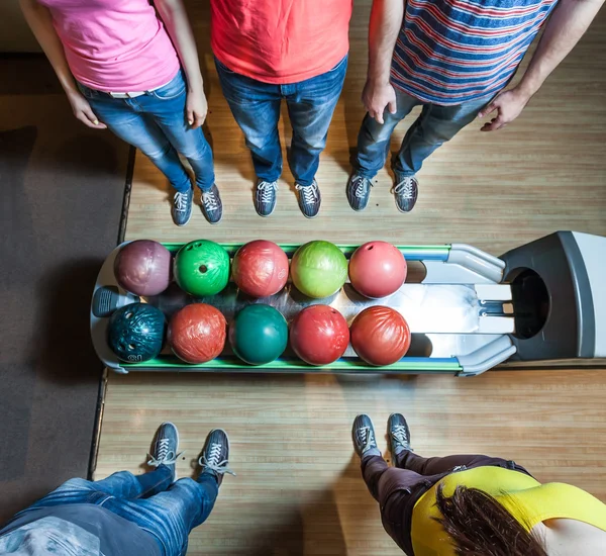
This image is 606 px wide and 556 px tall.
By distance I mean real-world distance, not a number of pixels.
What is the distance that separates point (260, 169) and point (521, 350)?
4.15 ft

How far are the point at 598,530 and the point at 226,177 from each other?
6.10ft

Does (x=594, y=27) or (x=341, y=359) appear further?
(x=594, y=27)

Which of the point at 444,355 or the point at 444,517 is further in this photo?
the point at 444,355

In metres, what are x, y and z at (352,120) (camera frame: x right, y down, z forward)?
(0.25, -0.79, 2.14)

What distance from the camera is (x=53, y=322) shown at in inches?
75.5

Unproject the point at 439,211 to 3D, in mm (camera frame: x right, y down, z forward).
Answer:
(655, -316, 2029)

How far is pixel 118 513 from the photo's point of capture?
3.61 feet

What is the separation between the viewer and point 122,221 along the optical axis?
6.63 feet

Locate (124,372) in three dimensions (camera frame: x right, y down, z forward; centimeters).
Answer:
(-67, 36, 160)

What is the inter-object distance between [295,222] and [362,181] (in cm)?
36

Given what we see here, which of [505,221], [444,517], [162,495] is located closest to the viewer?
[444,517]

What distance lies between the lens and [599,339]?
1302 millimetres

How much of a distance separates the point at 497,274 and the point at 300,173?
2.97ft

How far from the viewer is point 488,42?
3.48 feet

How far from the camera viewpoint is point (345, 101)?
218 cm

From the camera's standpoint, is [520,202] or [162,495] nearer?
[162,495]

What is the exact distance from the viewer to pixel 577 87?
221 centimetres

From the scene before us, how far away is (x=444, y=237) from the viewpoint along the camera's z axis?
200 centimetres

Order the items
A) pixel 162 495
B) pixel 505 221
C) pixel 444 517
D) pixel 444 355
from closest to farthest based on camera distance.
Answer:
pixel 444 517 < pixel 162 495 < pixel 444 355 < pixel 505 221

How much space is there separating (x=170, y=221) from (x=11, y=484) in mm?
1279

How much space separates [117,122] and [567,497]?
156cm

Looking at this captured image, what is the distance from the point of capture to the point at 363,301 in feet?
5.32
